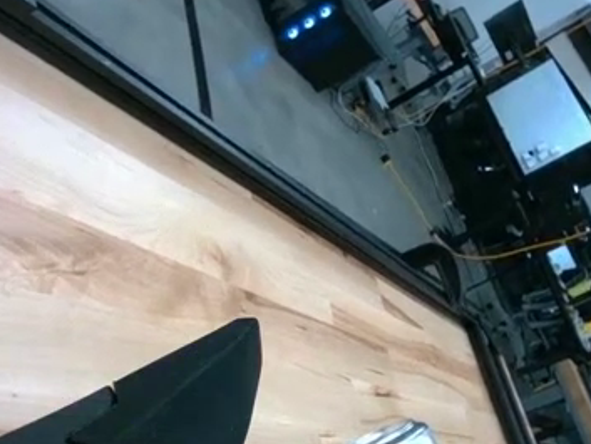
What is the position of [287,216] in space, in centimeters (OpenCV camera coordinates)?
(-0.5, -0.4, 45.8)

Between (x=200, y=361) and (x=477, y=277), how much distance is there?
12.020ft

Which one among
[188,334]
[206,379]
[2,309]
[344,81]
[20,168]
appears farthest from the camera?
[344,81]

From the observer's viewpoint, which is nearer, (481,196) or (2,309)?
(2,309)

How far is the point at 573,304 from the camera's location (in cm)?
308.6

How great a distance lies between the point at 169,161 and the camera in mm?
357

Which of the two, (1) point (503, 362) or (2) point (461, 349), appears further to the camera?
(1) point (503, 362)

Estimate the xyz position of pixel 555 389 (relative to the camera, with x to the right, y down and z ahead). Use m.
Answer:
(0.938, 0.610, 1.822)

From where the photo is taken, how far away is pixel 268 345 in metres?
0.353

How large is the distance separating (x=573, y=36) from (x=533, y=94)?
76.8cm

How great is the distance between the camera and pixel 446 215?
3710mm

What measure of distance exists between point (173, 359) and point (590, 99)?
4188mm

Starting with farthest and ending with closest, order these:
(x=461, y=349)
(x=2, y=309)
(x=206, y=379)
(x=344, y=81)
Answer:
1. (x=344, y=81)
2. (x=461, y=349)
3. (x=2, y=309)
4. (x=206, y=379)

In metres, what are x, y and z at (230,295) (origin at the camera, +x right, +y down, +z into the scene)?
(-0.039, 0.046, 0.346)

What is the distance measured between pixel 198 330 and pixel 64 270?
8.0cm

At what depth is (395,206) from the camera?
3.348 metres

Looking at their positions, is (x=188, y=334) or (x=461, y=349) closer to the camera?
(x=188, y=334)

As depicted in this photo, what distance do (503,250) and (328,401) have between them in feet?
10.811

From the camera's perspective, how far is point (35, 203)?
0.852 feet

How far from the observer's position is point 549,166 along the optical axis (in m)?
3.405

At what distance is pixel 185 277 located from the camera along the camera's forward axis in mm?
319

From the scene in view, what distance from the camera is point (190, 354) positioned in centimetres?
9.0

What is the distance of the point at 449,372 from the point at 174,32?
1.851 m
